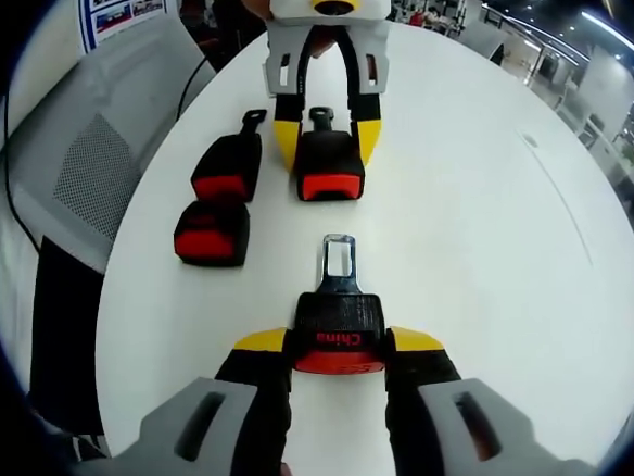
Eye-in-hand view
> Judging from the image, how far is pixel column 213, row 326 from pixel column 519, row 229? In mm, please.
Best guess: 316 mm.
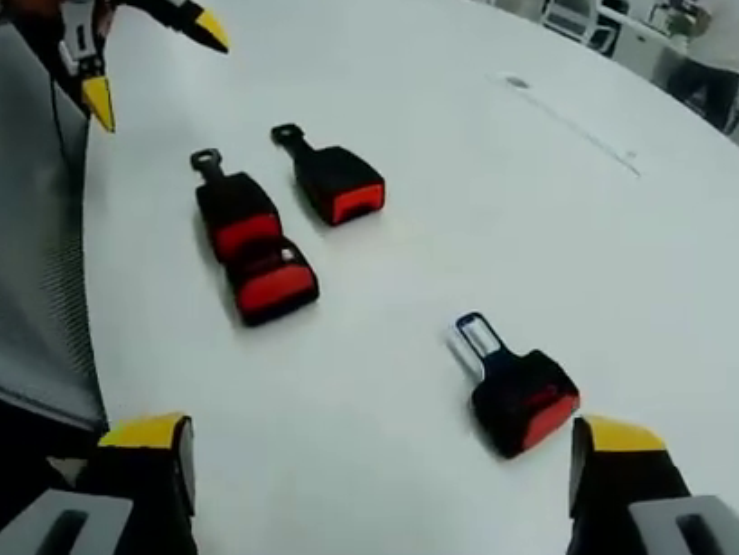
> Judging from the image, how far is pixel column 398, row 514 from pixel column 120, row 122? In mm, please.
Best guess: 513 mm.
